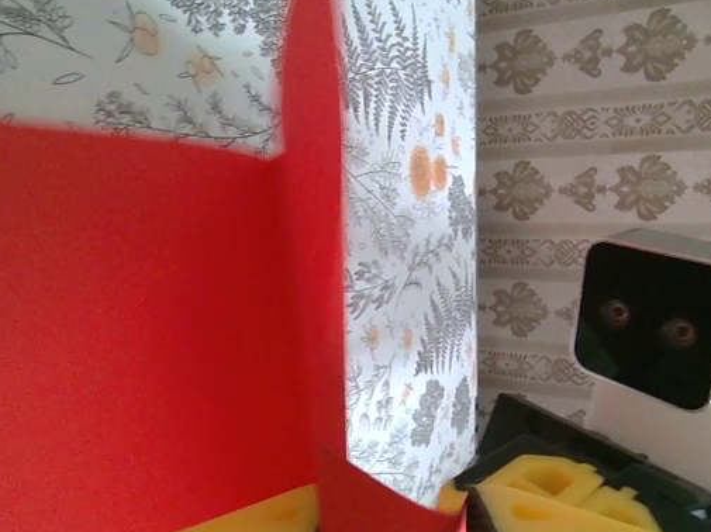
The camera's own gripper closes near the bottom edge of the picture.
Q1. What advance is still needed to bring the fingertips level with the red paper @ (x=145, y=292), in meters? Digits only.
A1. 0.108

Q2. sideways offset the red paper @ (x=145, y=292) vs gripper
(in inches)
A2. 3.7 to the left

